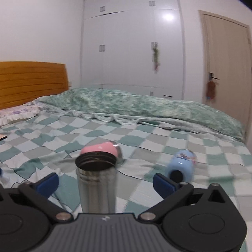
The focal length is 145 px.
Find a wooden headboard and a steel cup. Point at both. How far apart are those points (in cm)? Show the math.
Wooden headboard: pixel (7, 85), depth ≈ 115.7 cm
Steel cup: pixel (96, 182), depth ≈ 19.0 cm
Gap across the image ≈ 120.0 cm
Depth gap = 115.7 - 19.0 = 96.7 cm
Total distance = √(gap across the image² + depth gap²) = √(120.0² + 96.7²) = 154.1 cm
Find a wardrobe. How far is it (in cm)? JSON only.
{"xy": [131, 48], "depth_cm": 184.8}
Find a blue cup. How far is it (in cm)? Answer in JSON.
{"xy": [181, 167], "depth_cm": 33.6}
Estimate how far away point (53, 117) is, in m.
0.95
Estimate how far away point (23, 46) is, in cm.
124.8
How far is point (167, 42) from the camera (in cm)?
158.1
